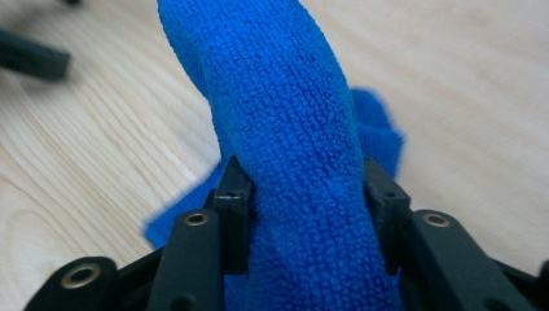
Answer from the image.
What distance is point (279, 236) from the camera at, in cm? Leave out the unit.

7.3

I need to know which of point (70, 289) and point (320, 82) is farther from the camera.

point (320, 82)

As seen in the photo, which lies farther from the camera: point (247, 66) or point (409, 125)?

point (409, 125)

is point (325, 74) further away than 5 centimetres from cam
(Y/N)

Y

